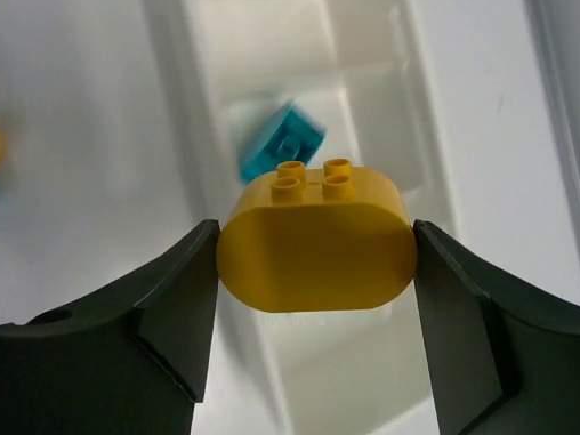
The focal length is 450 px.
> If objects in the photo were listed from top to bottom, which of the yellow brick located at <316, 264> or the cyan brick located at <275, 144> would come earlier?
1) the cyan brick
2) the yellow brick
1)
> If the camera focused exactly on the cyan brick located at <275, 144>, would the yellow brick located at <316, 264> be blurred because it lies in front of the focus or behind the focus?
1) behind the focus
2) in front of the focus
2)
> Suppose the cyan brick located at <275, 144> and the yellow brick located at <316, 264> were shifted, keeping their distances from the camera, so it looked straight through both. Which would be at the back, the yellow brick located at <316, 264> or the cyan brick located at <275, 144>?
1) the yellow brick
2) the cyan brick
2)
